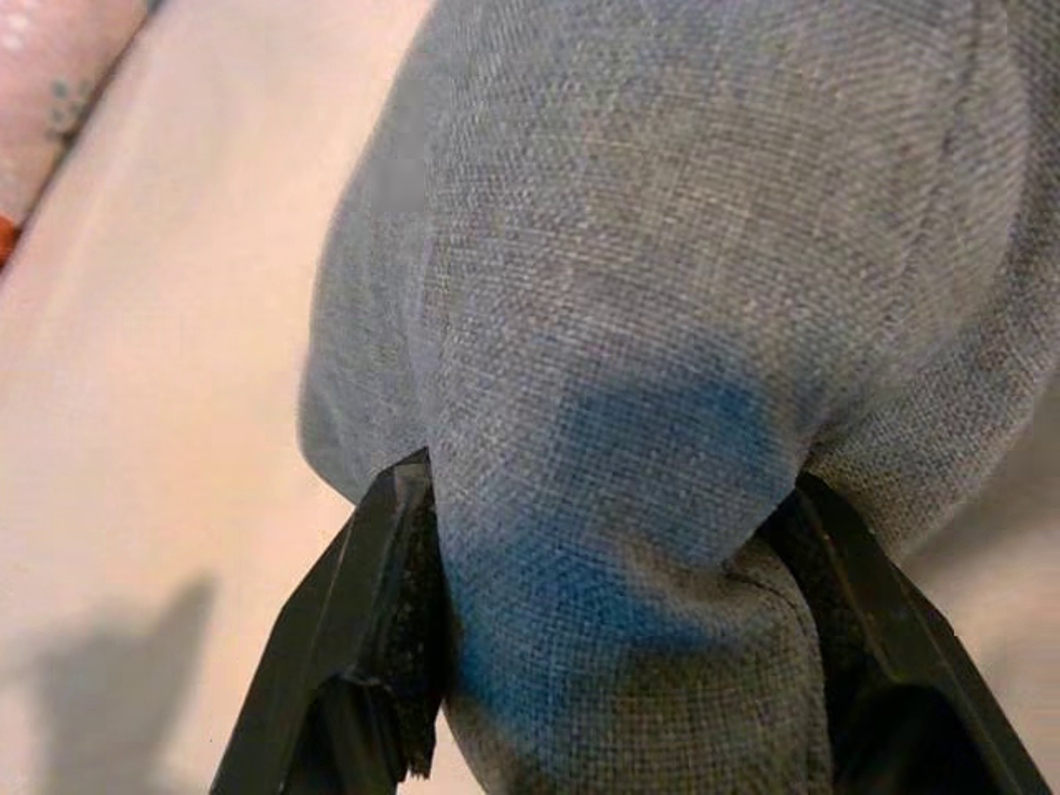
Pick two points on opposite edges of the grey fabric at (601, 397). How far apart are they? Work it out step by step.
Real span ≈ 13.3 cm
Edge pixels: (302, 397), (1035, 397)
Span in the image = 1035 - 302 = 733 px
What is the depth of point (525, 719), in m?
0.069
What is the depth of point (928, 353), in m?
0.073
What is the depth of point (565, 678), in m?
0.067
